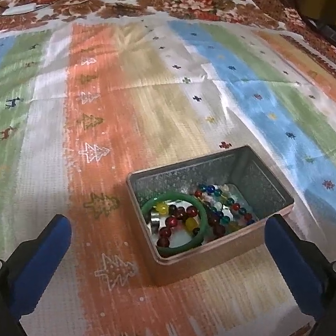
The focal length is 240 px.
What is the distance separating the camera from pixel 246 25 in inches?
32.32

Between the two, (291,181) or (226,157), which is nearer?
(226,157)

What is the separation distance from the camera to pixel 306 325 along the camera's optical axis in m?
0.180

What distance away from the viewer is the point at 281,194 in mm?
218

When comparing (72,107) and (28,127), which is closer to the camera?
(28,127)

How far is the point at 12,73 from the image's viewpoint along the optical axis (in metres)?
0.421

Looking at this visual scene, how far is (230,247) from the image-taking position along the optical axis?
197 mm

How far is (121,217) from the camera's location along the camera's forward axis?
0.846 ft

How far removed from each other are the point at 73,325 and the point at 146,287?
0.079 meters

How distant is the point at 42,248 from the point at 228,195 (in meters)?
0.233

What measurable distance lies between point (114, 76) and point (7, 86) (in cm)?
22.9

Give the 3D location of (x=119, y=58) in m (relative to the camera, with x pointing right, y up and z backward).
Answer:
(-0.111, 0.247, -0.495)

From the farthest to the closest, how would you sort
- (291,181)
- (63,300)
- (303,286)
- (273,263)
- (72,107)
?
(72,107)
(291,181)
(273,263)
(63,300)
(303,286)

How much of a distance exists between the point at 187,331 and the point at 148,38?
25.25 inches

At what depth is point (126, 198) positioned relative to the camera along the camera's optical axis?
10.88 inches

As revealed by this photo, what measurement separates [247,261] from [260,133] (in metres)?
0.230

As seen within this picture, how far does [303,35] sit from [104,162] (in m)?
1.104

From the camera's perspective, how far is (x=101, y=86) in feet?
1.366

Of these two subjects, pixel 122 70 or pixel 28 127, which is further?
pixel 122 70

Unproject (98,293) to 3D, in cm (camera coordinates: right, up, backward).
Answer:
(-6.4, -11.7, -19.6)

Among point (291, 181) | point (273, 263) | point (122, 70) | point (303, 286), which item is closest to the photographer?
point (303, 286)

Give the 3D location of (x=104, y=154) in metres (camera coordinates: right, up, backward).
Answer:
(-0.085, 0.017, -0.314)

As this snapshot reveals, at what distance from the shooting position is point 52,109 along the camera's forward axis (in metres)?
0.360
